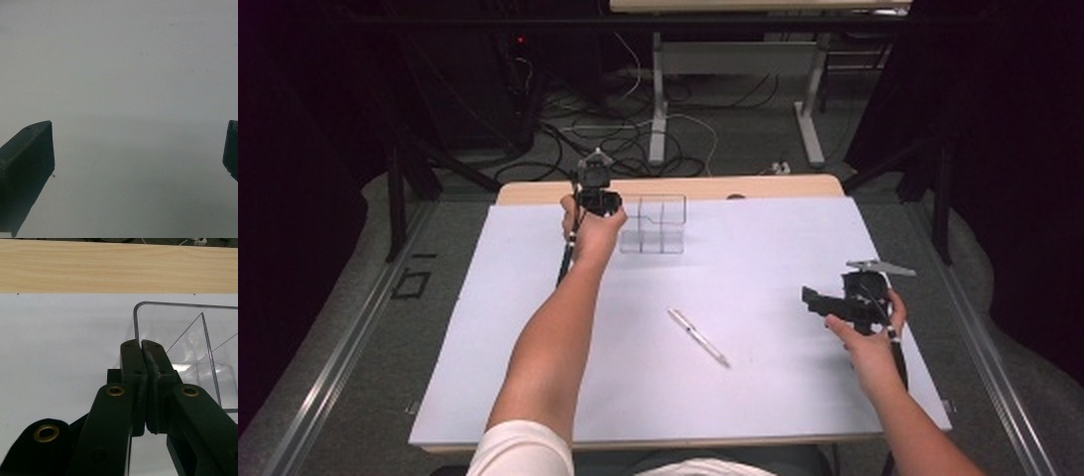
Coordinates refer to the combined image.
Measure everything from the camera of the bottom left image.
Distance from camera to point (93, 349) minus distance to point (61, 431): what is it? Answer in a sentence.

It's 15.9cm farther away.

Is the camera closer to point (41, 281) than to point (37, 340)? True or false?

False.

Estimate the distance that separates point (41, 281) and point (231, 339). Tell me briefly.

Looks like 23.8cm.

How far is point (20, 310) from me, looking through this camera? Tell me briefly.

Looks like 22.6cm.

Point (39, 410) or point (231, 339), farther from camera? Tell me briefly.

Looks like point (231, 339).

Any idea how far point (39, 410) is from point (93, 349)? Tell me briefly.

Looks like 7.6cm.

